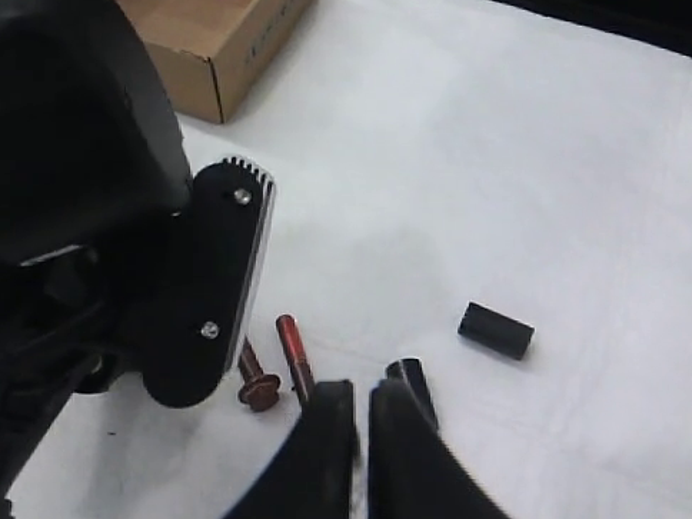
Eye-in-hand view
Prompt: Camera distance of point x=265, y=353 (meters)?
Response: 0.350 meters

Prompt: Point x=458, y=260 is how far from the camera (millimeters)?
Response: 382 millimeters

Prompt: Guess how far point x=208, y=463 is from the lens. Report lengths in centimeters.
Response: 32.0 centimeters

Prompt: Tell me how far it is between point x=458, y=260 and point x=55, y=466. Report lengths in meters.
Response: 0.220 meters

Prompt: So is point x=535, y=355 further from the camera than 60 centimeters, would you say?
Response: No

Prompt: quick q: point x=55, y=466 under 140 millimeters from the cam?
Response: No

